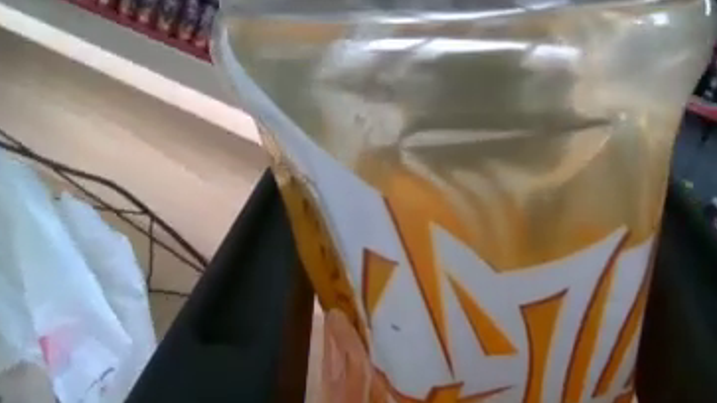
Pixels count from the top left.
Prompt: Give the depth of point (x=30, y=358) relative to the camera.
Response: 36.2 centimetres

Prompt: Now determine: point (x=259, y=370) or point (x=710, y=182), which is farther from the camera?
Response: Point (x=710, y=182)

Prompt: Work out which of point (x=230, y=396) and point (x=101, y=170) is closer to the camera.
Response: Point (x=230, y=396)

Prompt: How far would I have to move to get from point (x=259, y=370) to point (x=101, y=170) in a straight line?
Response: 66.5 centimetres

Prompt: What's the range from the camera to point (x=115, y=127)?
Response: 67.5 centimetres

